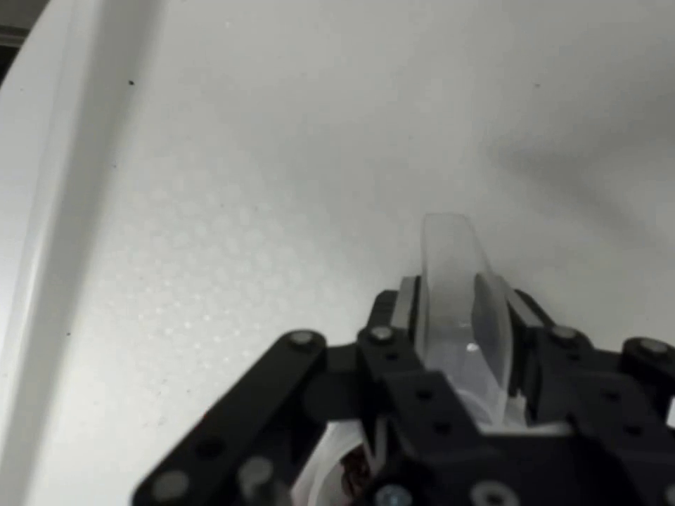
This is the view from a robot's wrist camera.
<question>depth from camera for the point at column 534, row 101
In inches, please. Tell me briefly.</question>
<answer>Around 8.0 inches.</answer>
<question>depth from camera for the point at column 565, row 471
In inches, please. Tell me briefly.</question>
<answer>Around 3.4 inches.</answer>
<question>depth from camera for the point at column 38, row 265
In inches, please. Tell me briefly.</question>
<answer>Around 9.8 inches.</answer>
<question>depth from camera for the point at column 483, row 161
In inches, please. Tell me briefly.</question>
<answer>Around 8.4 inches.</answer>
<question>depth from camera for the point at column 657, row 231
In inches, please. Tell me briefly.</question>
<answer>Around 8.2 inches.</answer>
<question>depth from camera for the point at column 651, row 455
In inches, please. Tell me briefly.</question>
<answer>Around 3.2 inches.</answer>
<question>From where this photo was taken, how far away is the point at column 574, row 342 (inches)? Tell me briefly.</question>
<answer>That's 5.0 inches.</answer>
